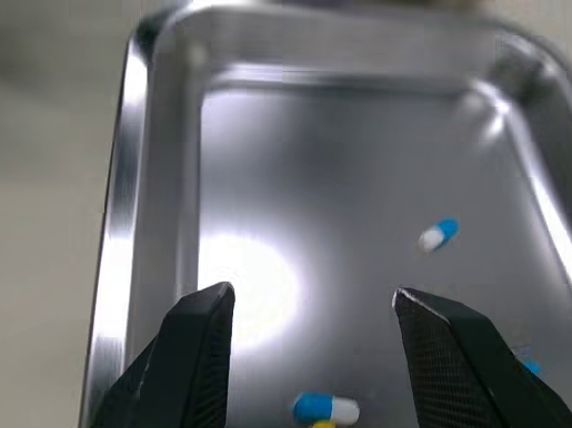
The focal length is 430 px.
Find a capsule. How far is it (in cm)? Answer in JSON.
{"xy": [312, 407], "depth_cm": 14.3}
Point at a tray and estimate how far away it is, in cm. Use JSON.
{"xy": [480, 111], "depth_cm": 22.9}
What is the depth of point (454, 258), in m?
0.185
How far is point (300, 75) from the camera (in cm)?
21.6
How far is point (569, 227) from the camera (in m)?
0.198
